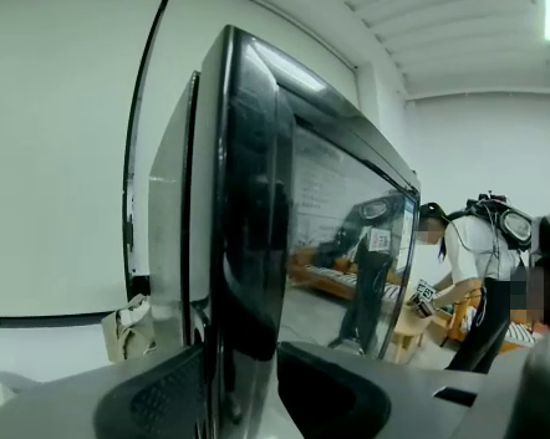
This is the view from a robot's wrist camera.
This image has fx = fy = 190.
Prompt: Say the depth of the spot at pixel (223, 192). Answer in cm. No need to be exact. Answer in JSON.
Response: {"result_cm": 7}

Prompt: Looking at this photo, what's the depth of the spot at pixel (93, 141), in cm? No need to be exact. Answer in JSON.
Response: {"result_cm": 53}

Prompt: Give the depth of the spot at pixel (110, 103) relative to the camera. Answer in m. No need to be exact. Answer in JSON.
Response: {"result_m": 0.56}

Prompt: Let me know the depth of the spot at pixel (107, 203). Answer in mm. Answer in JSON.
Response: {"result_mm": 585}

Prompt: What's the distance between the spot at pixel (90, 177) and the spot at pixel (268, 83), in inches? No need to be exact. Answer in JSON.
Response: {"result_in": 33}

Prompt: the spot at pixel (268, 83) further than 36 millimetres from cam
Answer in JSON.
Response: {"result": true}

